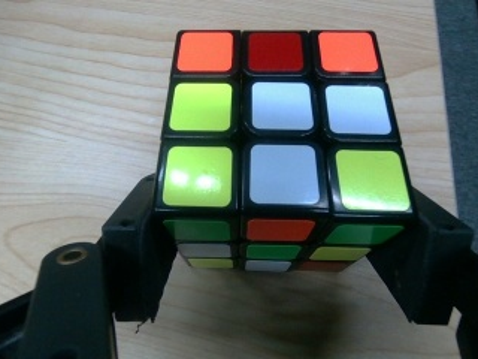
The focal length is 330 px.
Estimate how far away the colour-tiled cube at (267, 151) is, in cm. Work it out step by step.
True size ≈ 4.9 cm
Edge pixels: (160, 151), (401, 151)
Size in the image = 401 − 160 = 241 px
Distance from the camera = focal length × true size / size in the image = 330 × 4.9 / 241 = 6.7 cm
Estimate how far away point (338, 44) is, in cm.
7.5
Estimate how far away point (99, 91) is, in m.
0.155
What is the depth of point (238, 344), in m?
0.107
